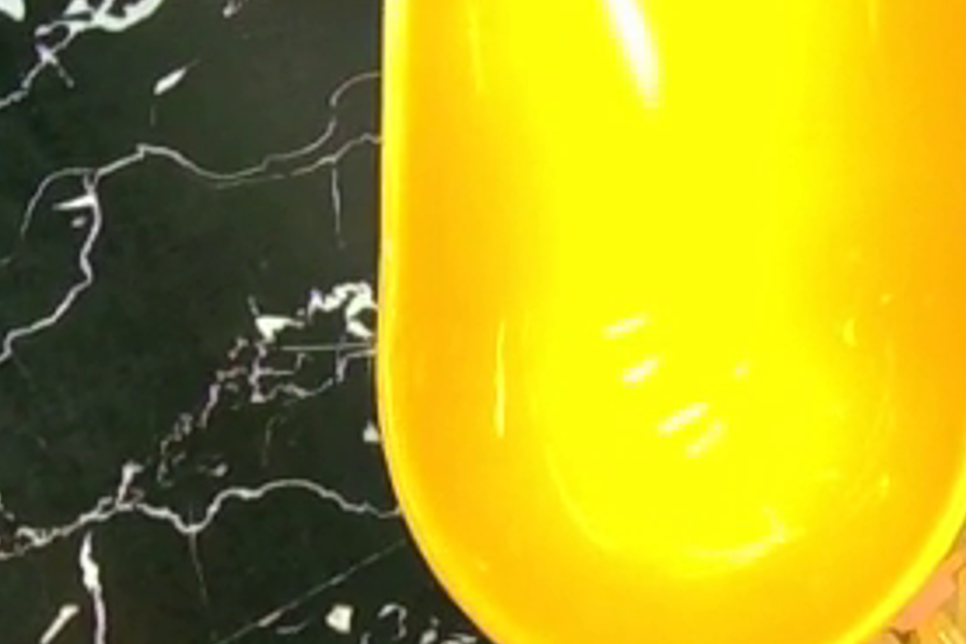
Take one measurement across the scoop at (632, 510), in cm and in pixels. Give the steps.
Physical size ≈ 5.0 cm
Edge pixels: (402, 505), (955, 518)
Size in the image = √((955 − 402)² + (518 − 505)²) = 553 px
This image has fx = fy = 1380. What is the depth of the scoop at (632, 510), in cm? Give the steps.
Distance = focal length × physical size ÷ size in the image = 1380 × 5.0 ÷ 553 = 12.5 cm
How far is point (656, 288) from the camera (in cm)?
12.4
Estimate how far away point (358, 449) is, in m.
0.35
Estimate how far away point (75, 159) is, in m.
0.33
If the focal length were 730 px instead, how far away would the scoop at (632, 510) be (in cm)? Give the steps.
Distance = focal length × physical size ÷ size in the image = 730 × 5.0 ÷ 553 = 6.6 cm
